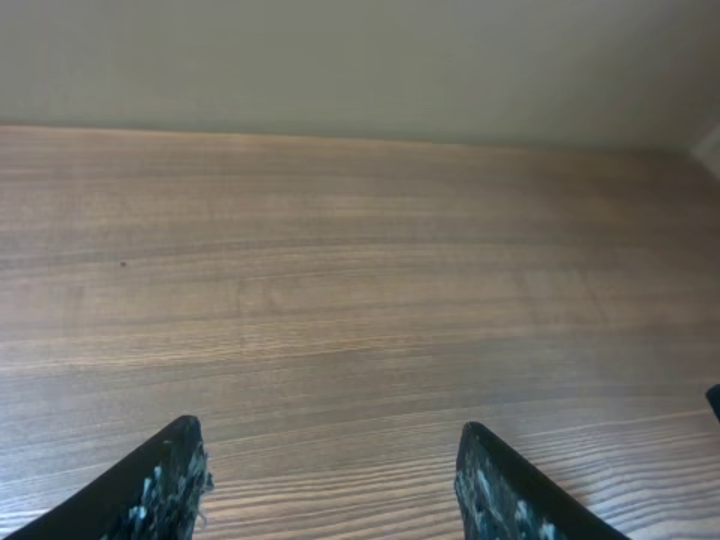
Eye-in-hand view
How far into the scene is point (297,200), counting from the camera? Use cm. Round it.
The camera is 66 centimeters from point (297,200).

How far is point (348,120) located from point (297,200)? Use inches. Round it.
They're about 8 inches apart.

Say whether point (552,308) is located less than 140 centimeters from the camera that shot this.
yes

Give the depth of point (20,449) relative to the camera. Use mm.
Depth: 392 millimeters.

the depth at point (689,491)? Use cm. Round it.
It's roughly 52 centimeters from the lens.

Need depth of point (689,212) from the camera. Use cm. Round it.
Somewhere near 88 centimeters.

